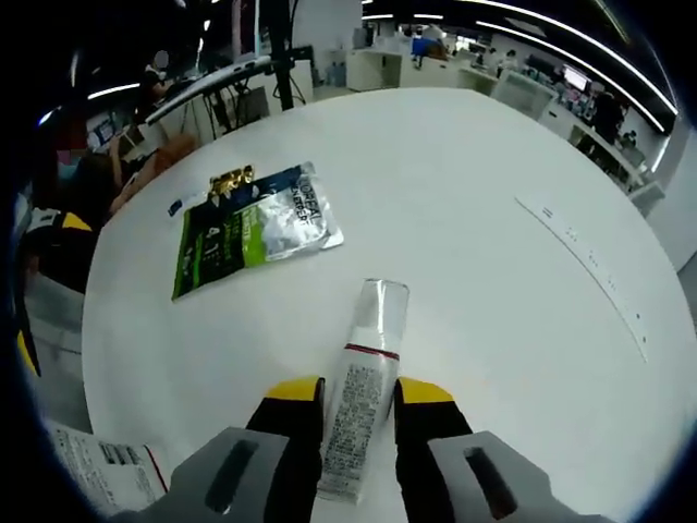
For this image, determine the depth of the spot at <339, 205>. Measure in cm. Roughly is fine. I'd say 20 cm.
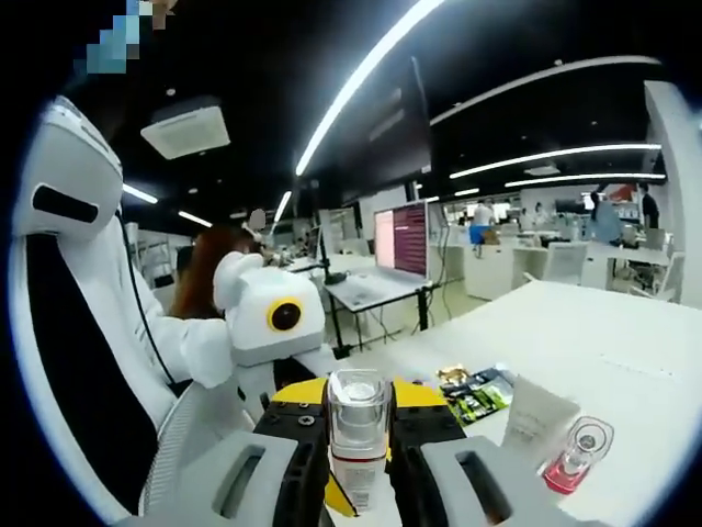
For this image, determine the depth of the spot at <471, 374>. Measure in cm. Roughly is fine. I'd say 41 cm.
